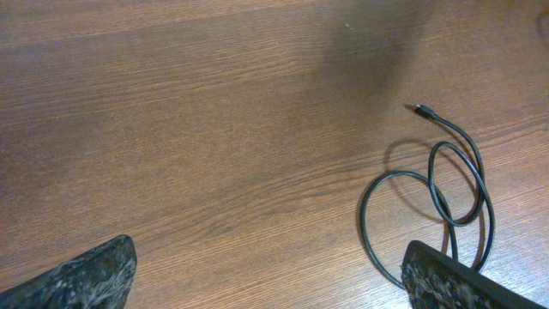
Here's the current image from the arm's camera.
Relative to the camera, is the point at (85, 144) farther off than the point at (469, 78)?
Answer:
No
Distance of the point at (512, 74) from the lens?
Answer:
Approximately 42.2 cm.
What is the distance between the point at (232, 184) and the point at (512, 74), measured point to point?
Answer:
Best guess: 45.4 cm.
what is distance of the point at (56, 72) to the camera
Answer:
I'd estimate 32.5 cm.
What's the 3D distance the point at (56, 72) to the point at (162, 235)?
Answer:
I'd say 23.2 cm.
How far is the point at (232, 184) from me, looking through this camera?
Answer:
Roughly 31.9 cm.
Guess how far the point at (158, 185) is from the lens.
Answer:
It's about 30.7 cm away.
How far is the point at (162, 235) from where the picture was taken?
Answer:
I'd estimate 29.4 cm.
